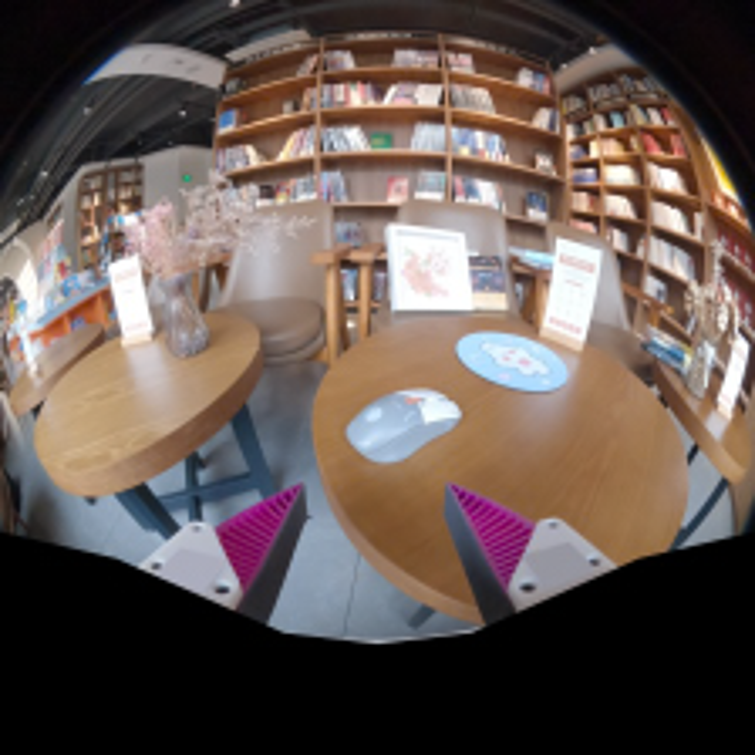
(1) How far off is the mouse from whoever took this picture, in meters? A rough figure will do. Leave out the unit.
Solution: 0.28
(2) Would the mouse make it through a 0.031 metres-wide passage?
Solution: no
